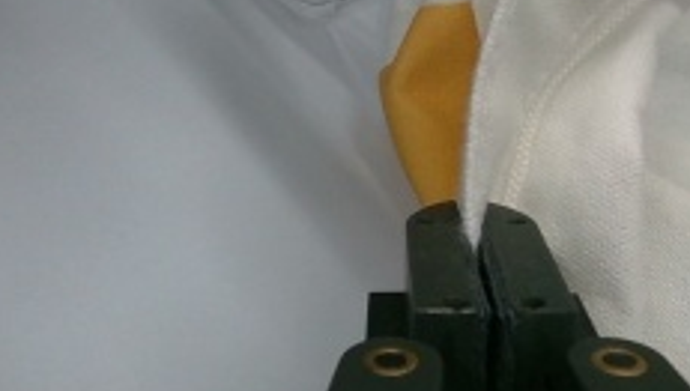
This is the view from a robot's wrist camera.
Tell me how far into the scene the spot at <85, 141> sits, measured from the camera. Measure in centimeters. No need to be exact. 17 cm.
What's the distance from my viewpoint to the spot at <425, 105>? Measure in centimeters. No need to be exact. 16 cm.
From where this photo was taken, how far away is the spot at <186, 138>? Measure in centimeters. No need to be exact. 18 cm.
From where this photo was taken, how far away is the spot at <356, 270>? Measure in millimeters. 162 mm.
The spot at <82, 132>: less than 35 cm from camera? Yes.
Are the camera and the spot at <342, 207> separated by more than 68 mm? Yes.
